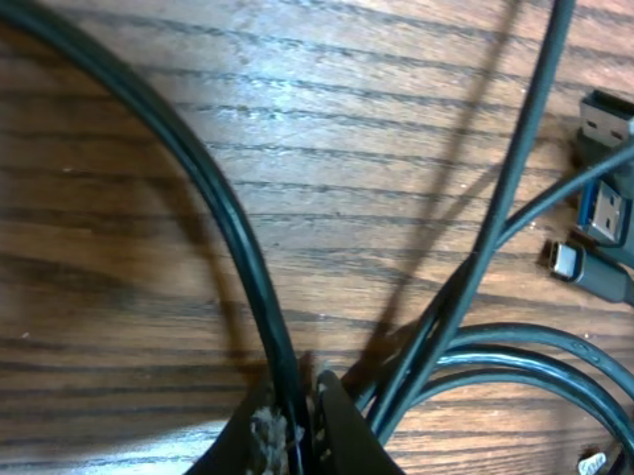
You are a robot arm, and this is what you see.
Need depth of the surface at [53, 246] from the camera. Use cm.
7.4 cm.
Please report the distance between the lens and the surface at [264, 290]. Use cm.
8.5 cm.
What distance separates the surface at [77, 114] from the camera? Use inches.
2.8 in.
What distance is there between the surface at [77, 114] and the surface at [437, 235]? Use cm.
8.0 cm.
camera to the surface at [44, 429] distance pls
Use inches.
3.1 in.
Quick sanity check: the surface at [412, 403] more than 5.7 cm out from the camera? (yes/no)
Yes.
